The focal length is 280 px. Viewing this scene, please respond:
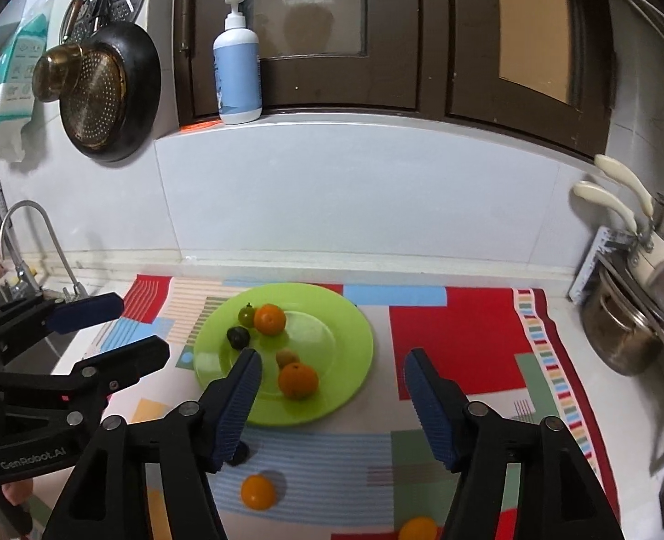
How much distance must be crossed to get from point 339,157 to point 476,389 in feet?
1.07

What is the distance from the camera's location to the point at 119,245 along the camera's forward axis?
422 mm

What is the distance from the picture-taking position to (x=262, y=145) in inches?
12.66

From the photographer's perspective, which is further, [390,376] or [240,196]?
[240,196]

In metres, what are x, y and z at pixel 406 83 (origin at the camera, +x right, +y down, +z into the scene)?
(0.101, -0.258, 0.319)

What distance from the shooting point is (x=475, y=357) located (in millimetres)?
321

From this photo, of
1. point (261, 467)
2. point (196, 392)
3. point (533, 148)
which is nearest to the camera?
point (261, 467)

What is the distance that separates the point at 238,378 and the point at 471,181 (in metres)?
0.36

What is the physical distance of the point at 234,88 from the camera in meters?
0.28

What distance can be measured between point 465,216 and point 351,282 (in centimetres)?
19.2

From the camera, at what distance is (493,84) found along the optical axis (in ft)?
0.97

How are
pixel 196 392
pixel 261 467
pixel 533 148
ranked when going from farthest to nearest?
1. pixel 533 148
2. pixel 196 392
3. pixel 261 467

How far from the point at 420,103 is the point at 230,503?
520 millimetres

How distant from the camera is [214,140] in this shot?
317 mm

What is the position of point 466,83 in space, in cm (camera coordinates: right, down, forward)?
(18.9, -26.6, 30.4)

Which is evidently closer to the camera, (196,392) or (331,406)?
(331,406)

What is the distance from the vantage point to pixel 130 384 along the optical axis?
0.10m

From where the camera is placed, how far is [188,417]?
0.07 metres

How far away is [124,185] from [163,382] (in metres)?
0.31

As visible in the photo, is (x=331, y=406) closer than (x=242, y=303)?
Yes

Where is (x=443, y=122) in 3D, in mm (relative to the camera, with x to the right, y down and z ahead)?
(160, -213, 344)

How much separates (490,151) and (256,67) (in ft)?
1.04

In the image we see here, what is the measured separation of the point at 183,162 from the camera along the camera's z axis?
0.33 meters
